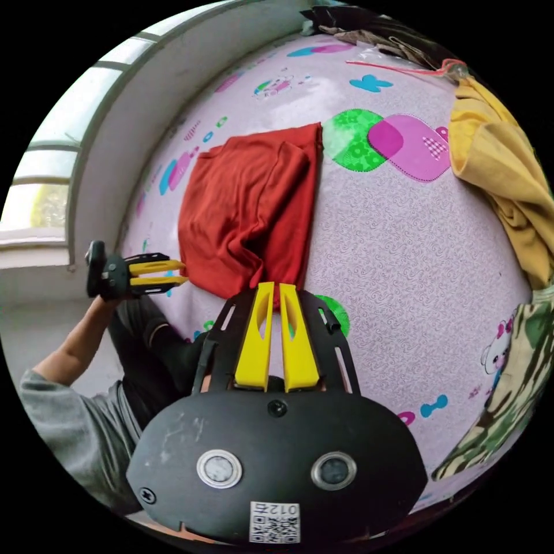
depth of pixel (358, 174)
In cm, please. 16.7 centimeters
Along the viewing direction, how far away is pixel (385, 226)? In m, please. 0.159 meters
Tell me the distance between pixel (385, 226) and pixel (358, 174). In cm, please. 7.8 centimeters
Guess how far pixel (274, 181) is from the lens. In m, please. 0.191 meters
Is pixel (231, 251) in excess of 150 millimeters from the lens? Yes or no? yes
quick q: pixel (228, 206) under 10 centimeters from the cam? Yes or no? no
